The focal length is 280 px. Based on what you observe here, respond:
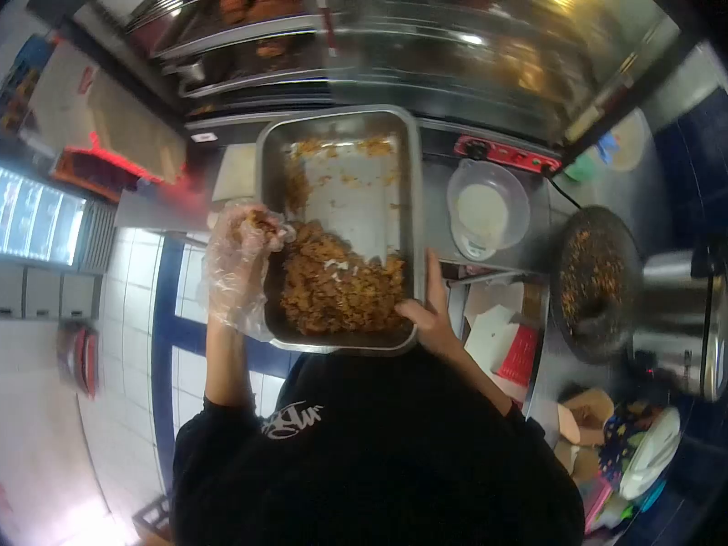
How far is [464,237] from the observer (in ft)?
1.732

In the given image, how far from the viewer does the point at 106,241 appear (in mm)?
1338

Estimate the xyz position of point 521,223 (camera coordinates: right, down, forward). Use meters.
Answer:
(0.312, -0.096, 0.484)

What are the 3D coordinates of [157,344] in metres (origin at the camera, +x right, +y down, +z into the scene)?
(-1.321, 0.470, 1.409)

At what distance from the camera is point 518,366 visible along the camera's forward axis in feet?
2.522

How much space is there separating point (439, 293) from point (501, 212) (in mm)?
290

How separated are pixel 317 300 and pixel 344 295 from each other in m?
0.039

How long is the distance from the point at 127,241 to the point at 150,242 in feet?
0.755

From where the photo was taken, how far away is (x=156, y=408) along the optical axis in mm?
1373

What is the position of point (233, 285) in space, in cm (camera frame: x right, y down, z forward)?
(-12.5, 1.2, 24.8)

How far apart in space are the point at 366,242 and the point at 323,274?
7.5 cm

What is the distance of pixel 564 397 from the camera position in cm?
49.2

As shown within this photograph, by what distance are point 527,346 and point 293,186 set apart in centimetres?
83.0

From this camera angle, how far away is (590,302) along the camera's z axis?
47.6 centimetres

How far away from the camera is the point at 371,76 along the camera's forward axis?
1.331ft

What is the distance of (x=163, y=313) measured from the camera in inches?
55.06

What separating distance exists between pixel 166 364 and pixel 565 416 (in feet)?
6.496

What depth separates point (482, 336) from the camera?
0.906 metres
